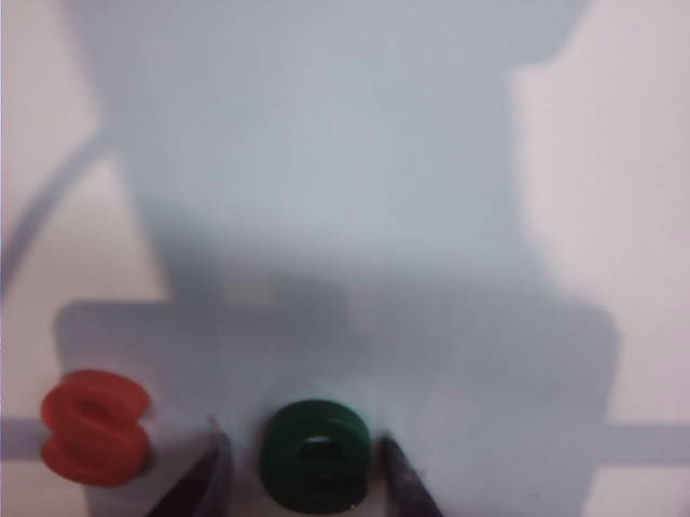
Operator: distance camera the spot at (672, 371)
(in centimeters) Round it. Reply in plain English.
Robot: The camera is separated from the spot at (672, 371) by 10 centimeters.
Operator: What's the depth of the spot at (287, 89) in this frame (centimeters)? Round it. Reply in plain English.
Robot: The distance from the camera to the spot at (287, 89) is 8 centimeters.
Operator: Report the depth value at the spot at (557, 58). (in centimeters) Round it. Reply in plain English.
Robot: The camera is separated from the spot at (557, 58) by 8 centimeters.
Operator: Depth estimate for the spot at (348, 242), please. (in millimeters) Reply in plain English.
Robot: The spot at (348, 242) has a depth from the camera of 89 millimeters.
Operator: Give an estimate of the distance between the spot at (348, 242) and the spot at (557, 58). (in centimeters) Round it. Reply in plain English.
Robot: In the real scene, the spot at (348, 242) and the spot at (557, 58) are separated by 5 centimeters, point to point.
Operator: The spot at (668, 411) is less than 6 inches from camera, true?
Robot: yes
